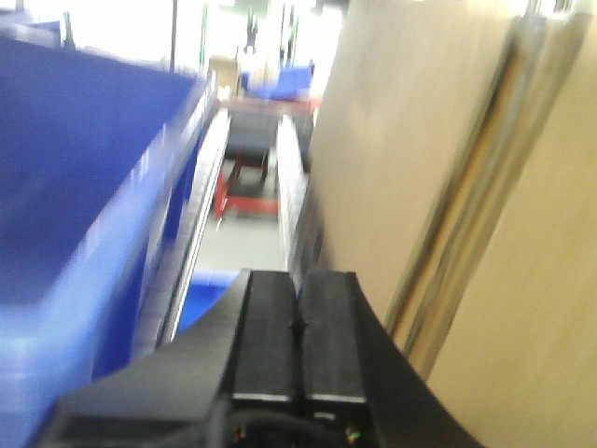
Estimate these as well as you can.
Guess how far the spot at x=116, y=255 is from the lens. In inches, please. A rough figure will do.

7 inches

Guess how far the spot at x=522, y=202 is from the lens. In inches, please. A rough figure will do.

7 inches

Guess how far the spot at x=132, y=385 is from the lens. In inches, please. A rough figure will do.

3 inches

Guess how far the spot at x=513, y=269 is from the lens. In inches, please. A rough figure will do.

7 inches

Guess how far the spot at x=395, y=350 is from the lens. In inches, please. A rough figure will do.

3 inches

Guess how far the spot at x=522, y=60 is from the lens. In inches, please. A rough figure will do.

7 inches

